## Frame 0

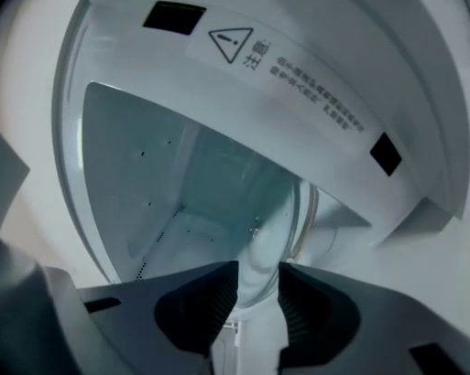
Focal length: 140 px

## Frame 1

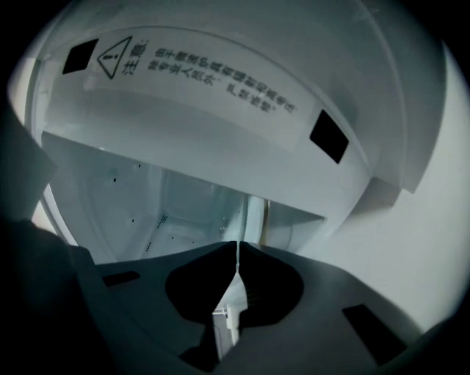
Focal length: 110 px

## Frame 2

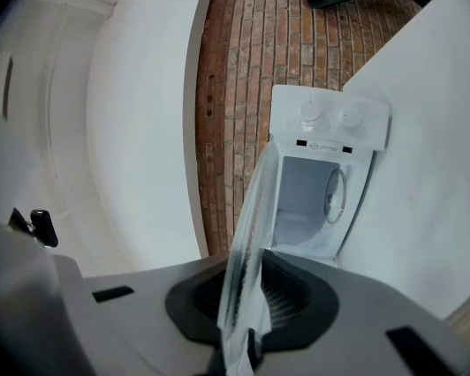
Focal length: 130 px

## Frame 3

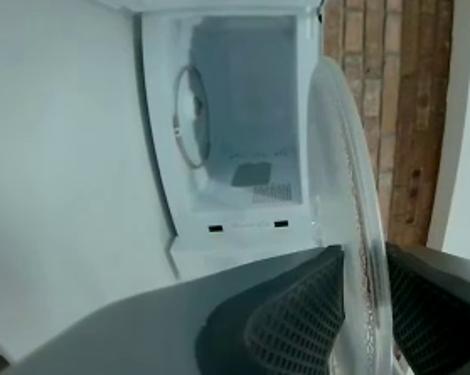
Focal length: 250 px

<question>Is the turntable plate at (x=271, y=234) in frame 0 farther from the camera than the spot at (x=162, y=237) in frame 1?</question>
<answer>No</answer>
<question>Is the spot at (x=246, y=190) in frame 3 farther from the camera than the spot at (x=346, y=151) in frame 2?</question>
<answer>Yes</answer>
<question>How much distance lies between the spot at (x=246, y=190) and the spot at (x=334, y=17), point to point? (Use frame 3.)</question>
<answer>47.6 cm</answer>
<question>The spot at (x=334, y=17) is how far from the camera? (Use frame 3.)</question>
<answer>50.8 cm</answer>
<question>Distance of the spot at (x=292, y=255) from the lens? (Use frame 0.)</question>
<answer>14.0 cm</answer>
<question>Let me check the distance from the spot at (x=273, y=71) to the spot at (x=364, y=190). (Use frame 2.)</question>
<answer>58.5 cm</answer>
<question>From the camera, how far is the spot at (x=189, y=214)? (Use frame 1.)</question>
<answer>32.0 cm</answer>
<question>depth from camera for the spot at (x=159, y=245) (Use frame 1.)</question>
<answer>23.8 cm</answer>
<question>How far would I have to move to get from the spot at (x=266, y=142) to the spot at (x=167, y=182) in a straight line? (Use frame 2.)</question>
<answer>56.6 cm</answer>
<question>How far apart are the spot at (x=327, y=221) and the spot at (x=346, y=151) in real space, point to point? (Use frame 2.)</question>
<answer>27.3 cm</answer>
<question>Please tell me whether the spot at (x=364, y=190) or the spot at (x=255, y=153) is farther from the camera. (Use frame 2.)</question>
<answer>The spot at (x=255, y=153)</answer>
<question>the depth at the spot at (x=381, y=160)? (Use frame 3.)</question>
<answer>66.3 cm</answer>
